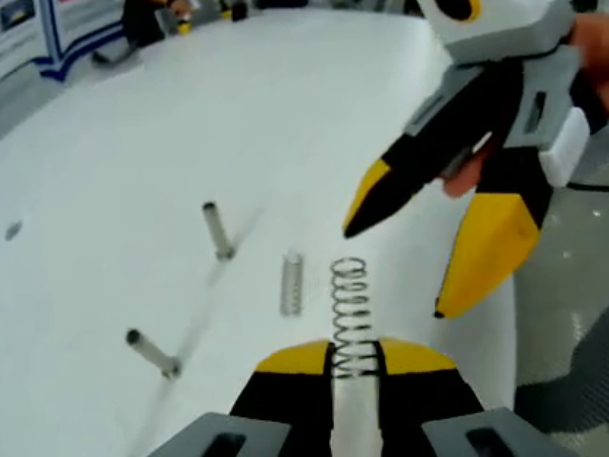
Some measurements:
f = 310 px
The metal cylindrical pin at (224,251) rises six centimetres from the table.
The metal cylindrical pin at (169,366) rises six centimetres from the table.
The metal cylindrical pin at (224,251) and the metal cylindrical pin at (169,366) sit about eleven centimetres from each other.
